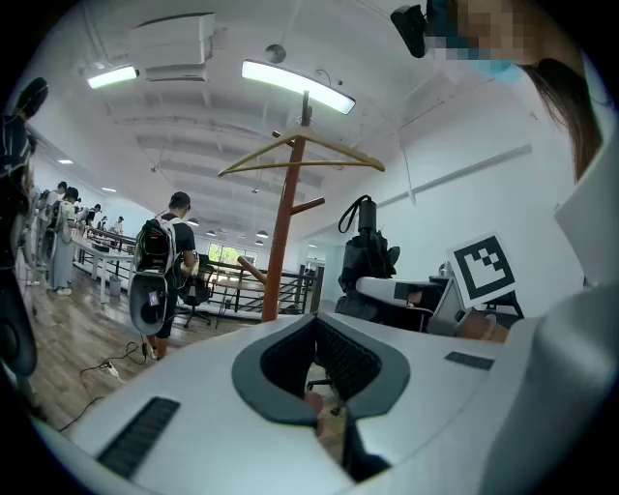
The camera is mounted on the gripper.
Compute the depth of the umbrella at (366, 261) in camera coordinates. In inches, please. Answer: 7.6 in
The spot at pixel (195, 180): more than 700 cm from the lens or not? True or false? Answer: false
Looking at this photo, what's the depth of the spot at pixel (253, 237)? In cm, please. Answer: 468.2 cm
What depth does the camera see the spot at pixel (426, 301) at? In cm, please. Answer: 11.3 cm
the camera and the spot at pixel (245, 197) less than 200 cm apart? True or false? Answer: false
